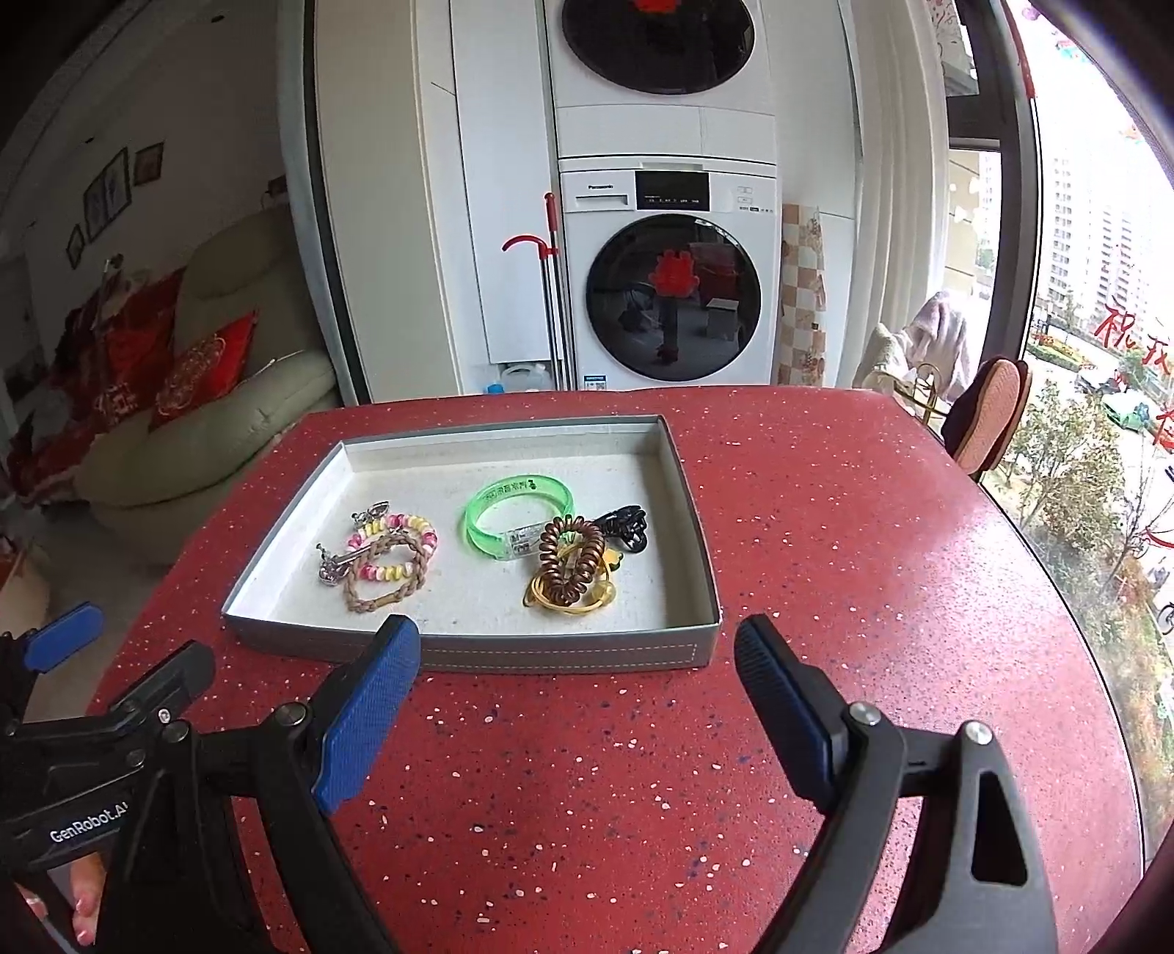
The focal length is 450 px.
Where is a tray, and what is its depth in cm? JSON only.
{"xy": [417, 478], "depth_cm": 37.2}
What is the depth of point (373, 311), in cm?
94.1
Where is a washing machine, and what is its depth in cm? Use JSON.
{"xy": [670, 249], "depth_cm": 105.4}
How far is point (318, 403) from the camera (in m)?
1.01
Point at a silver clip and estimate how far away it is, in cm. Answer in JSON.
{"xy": [332, 571], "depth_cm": 28.0}
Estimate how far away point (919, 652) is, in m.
0.19
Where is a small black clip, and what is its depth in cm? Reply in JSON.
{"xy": [625, 525], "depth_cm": 27.6}
